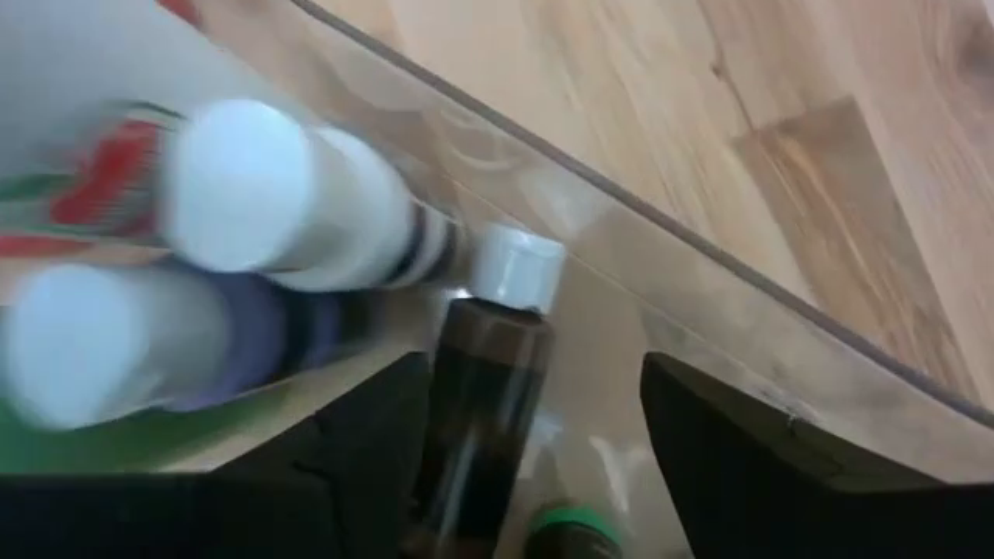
Your fingertips get to the white cap at column 519, row 258 if you move the hand 5 millimeters left, 12 millimeters up and 43 millimeters forward.
Measured against the claw, the dark bottle at column 494, row 340 lies left.
